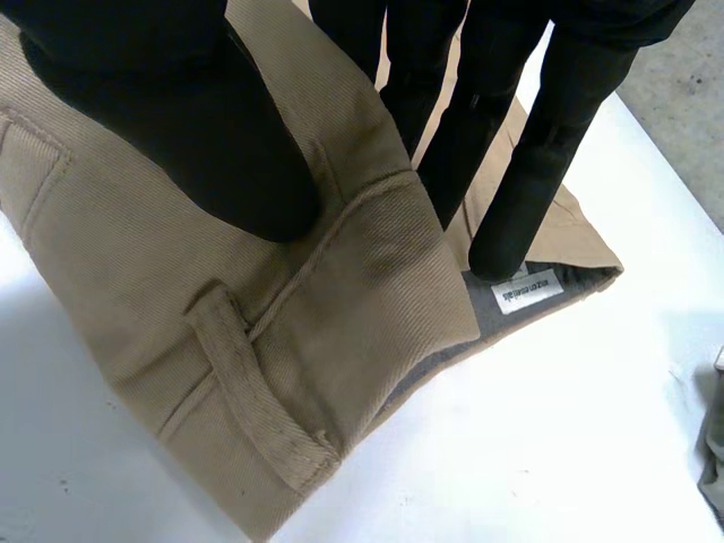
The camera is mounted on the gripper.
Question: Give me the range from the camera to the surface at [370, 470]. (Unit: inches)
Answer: Around 6.5 inches

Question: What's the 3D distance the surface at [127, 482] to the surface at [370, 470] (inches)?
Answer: Around 3.2 inches

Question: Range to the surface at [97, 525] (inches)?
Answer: Around 4.7 inches

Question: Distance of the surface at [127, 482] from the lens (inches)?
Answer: Around 5.0 inches

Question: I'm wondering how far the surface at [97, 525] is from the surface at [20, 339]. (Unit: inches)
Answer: Around 2.3 inches

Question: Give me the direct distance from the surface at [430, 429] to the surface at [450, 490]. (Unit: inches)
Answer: Around 1.0 inches

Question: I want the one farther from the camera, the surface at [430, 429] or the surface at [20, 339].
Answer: The surface at [430, 429]

